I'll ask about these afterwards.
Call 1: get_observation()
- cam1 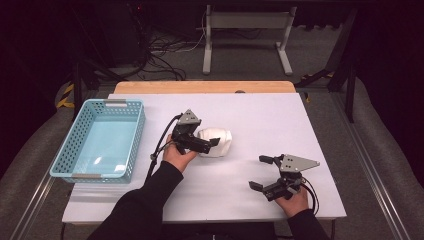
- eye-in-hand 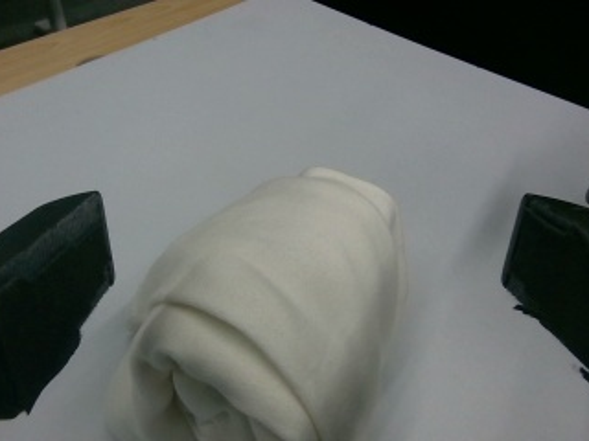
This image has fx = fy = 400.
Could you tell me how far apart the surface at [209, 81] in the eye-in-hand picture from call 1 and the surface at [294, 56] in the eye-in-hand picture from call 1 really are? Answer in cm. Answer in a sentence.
The surface at [209, 81] in the eye-in-hand picture from call 1 and the surface at [294, 56] in the eye-in-hand picture from call 1 are 9.7cm apart.
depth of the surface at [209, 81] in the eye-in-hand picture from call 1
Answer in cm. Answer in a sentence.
From the lens, the surface at [209, 81] in the eye-in-hand picture from call 1 is about 33.8cm away.
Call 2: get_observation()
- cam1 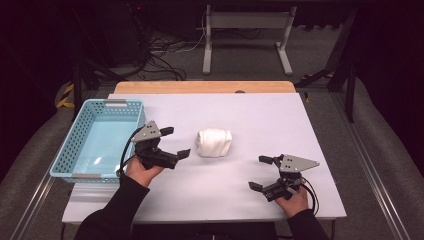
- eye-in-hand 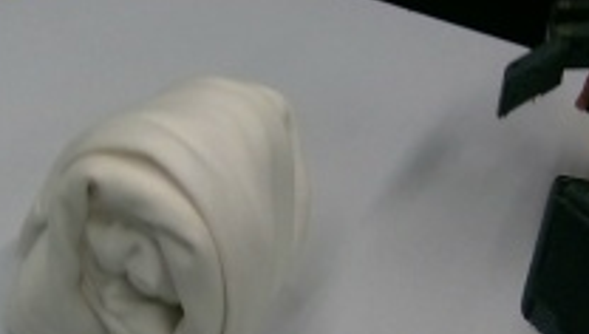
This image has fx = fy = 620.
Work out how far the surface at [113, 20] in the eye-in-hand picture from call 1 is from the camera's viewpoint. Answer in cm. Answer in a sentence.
From the lens, the surface at [113, 20] in the eye-in-hand picture from call 1 is about 41.1cm away.
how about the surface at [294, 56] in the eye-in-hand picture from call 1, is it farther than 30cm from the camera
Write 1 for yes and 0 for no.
1
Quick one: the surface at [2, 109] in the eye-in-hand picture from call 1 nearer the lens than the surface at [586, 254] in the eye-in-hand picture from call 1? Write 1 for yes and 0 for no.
0
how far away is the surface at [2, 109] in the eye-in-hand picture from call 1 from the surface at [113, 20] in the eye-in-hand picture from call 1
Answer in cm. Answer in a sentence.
The distance from the surface at [113, 20] in the eye-in-hand picture from call 1 to the surface at [2, 109] in the eye-in-hand picture from call 1 is 18.8cm.
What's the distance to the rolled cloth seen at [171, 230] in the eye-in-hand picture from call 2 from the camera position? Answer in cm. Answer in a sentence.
Relative to the camera, the rolled cloth seen at [171, 230] in the eye-in-hand picture from call 2 sits at a depth of 17.2cm.
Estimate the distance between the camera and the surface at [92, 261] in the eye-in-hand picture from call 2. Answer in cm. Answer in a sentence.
The camera sees the surface at [92, 261] in the eye-in-hand picture from call 2 at a depth of 19.4cm.
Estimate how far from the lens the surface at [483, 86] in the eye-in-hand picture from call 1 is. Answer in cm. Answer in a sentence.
Seen from the camera, the surface at [483, 86] in the eye-in-hand picture from call 1 lies at a depth of 38.9cm.
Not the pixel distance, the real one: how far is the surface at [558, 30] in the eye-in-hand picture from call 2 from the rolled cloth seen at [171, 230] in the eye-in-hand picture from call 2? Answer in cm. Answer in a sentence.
Taking depth into account, the surface at [558, 30] in the eye-in-hand picture from call 2 and the rolled cloth seen at [171, 230] in the eye-in-hand picture from call 2 are 23.1cm apart.
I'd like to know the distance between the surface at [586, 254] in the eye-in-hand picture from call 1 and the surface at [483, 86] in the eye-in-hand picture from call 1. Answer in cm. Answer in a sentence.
The real-world distance between the surface at [586, 254] in the eye-in-hand picture from call 1 and the surface at [483, 86] in the eye-in-hand picture from call 1 is approximately 37.1cm.
